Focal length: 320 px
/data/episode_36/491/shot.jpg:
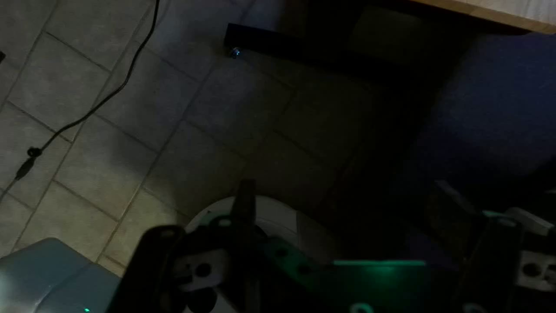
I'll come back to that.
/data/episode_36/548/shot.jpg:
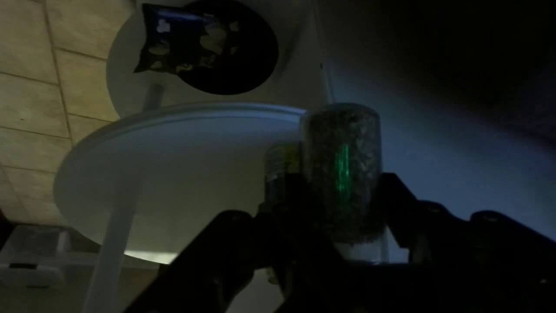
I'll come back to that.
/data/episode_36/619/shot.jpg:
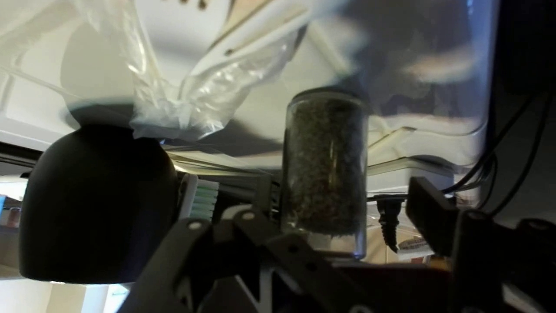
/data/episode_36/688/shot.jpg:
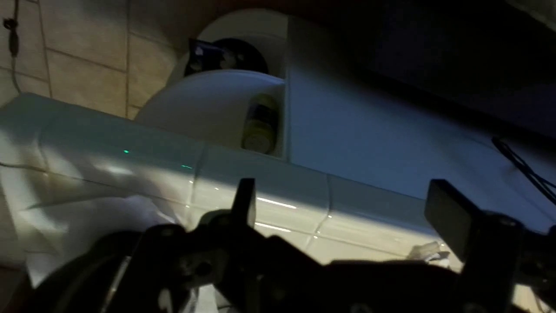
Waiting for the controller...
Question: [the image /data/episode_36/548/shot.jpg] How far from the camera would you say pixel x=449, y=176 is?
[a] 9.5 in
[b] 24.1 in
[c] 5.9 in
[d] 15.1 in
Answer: [d]

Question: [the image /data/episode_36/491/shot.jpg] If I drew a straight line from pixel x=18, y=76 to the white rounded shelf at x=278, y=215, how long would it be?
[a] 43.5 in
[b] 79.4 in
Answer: [a]

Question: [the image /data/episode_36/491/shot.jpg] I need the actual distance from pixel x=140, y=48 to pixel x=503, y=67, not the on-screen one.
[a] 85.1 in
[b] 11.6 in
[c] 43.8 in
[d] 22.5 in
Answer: [c]

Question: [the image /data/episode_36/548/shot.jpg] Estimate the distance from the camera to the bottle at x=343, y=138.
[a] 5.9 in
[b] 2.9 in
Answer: [a]

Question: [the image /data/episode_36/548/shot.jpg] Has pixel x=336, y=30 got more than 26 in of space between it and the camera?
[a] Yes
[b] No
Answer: [b]

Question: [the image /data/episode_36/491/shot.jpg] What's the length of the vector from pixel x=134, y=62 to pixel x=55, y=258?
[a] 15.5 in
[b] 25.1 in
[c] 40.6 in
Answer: [c]

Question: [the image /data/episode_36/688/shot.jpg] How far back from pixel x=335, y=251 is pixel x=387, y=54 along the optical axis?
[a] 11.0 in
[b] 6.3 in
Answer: [b]

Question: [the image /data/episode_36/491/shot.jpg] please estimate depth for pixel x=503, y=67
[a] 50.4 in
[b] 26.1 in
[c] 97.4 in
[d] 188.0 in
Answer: [b]

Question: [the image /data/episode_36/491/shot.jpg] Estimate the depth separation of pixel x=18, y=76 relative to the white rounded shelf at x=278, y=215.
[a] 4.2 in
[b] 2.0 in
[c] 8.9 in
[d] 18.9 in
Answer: [c]

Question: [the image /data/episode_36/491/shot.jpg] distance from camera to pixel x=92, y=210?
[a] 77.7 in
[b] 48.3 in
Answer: [b]

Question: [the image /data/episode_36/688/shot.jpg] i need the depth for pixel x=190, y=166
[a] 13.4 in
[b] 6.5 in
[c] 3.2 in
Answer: [a]

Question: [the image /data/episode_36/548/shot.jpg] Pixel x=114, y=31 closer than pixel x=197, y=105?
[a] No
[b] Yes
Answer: [a]

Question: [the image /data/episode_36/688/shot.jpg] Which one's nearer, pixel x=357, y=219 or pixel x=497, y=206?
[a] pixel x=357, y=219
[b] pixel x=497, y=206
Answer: [a]

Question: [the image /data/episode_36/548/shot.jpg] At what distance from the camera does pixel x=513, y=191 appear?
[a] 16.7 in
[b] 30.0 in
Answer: [a]

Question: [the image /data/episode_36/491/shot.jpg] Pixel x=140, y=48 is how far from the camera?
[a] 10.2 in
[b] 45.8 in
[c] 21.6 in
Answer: [b]

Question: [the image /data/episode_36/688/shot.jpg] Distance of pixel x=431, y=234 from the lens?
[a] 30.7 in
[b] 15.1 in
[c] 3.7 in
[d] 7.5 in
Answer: [b]

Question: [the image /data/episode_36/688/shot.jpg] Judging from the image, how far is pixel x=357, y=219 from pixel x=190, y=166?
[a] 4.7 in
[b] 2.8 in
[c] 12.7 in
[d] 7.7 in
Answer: [d]

